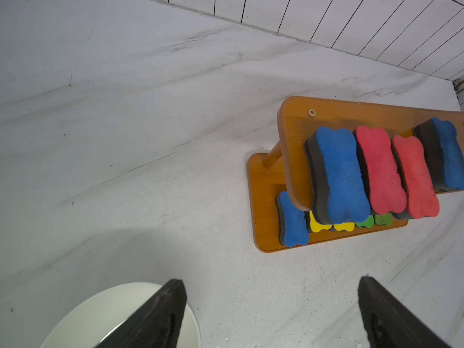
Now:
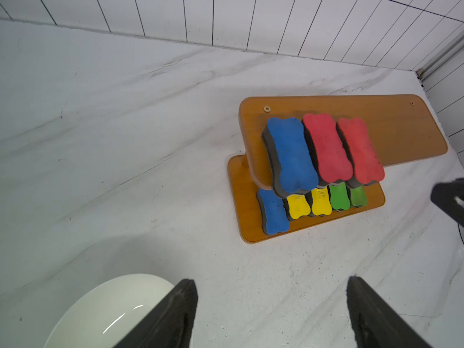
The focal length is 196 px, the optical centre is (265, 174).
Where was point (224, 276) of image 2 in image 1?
[233, 285]
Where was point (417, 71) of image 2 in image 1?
[453, 81]
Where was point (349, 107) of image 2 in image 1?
[400, 121]
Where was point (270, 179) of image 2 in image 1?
[310, 200]
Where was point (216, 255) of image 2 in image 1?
[227, 261]
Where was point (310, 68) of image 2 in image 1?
[344, 64]
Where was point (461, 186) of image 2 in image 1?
moved
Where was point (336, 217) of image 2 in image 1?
[356, 233]
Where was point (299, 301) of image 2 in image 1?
[309, 319]
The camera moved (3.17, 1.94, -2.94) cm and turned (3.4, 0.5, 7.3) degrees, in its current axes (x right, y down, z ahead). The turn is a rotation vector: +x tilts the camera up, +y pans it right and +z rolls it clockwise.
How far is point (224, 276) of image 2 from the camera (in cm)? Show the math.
In image 1: (233, 285)
Lens distortion: small, but non-square pixels can throw off triangulation
Estimated depth ≈ 27.1 cm
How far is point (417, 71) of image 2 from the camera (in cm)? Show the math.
In image 1: (453, 81)
Lens distortion: small, but non-square pixels can throw off triangulation
Estimated depth ≈ 65.7 cm
